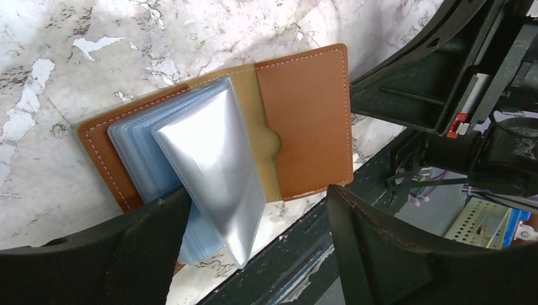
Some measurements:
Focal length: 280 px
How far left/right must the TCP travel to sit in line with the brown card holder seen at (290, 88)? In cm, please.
right 1.9 centimeters
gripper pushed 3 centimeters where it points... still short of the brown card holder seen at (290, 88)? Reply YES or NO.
YES
